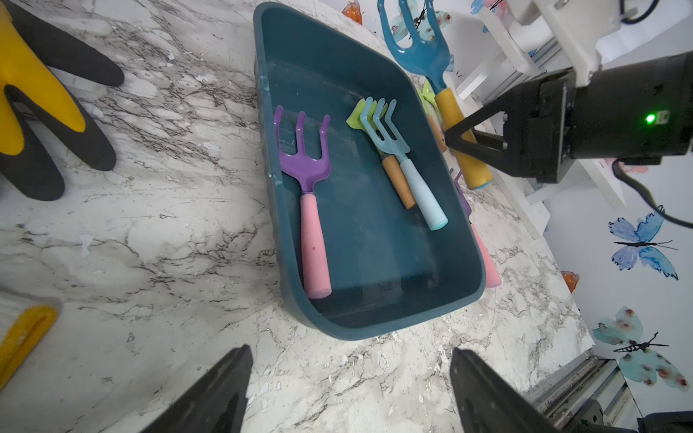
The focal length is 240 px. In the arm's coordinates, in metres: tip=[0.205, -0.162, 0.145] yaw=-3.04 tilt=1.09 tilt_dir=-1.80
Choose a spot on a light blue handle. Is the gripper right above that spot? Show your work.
Light blue handle: at (434, 215)
Going straight down, the gripper lands at: (262, 364)
Error right in the image ≈ 0.181 m
Error up in the image ≈ 0.160 m
Image right, in the arm's axes = (cos(yaw), sin(yaw)) = (cos(-3.04), sin(-3.04)) = (-0.995, -0.101)
Image up, in the arm's axes = (-sin(yaw), cos(yaw)) = (0.101, -0.995)
Move = error right × image right + error up × image up = 0.181 × (-0.995, -0.101) + 0.160 × (0.101, -0.995) = (-0.164, -0.177) m
New position = tip + move = (0.205, -0.162) + (-0.164, -0.177) = (0.041, -0.339) m
Distance to move = √((-0.164)² + (-0.177)²) = 0.241 m
Lined up (within 0.02 m)? 0.241 ≥ 0.02, so no
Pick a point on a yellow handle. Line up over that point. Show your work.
Yellow handle: at (475, 166)
Going straight down, the gripper lands at: (262, 364)
Error right in the image ≈ 0.129 m
Error up in the image ≈ 0.147 m
Image right, in the arm's axes = (cos(yaw), sin(yaw)) = (cos(-3.04), sin(-3.04)) = (-0.995, -0.101)
Image up, in the arm's axes = (-sin(yaw), cos(yaw)) = (0.101, -0.995)
Move = error right × image right + error up × image up = 0.129 × (-0.995, -0.101) + 0.147 × (0.101, -0.995) = (-0.114, -0.159) m
New position = tip + move = (0.205, -0.162) + (-0.114, -0.159) = (0.091, -0.321) m
Distance to move = √((-0.114)² + (-0.159)²) = 0.196 m
Lined up already (within 0.02 m)? 0.196 ≥ 0.02, so no
